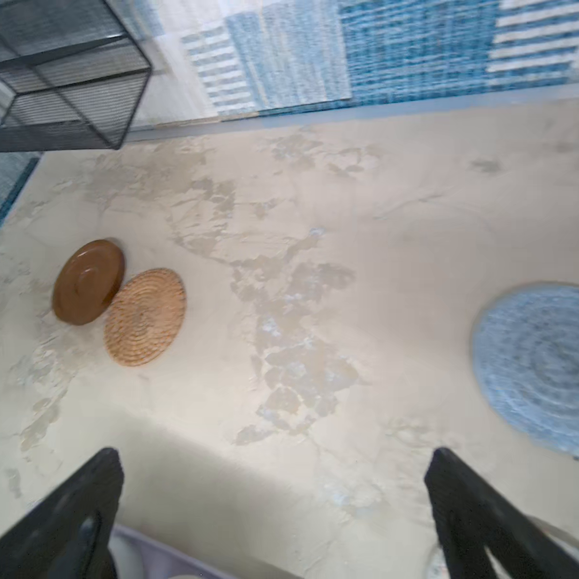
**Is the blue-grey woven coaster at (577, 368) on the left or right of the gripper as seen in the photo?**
right

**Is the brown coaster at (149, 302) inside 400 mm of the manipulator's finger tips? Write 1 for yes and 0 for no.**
1

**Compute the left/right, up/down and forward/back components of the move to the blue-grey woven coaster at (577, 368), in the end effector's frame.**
right 200 mm; down 54 mm; forward 103 mm

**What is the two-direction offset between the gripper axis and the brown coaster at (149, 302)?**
left 138 mm; down 96 mm

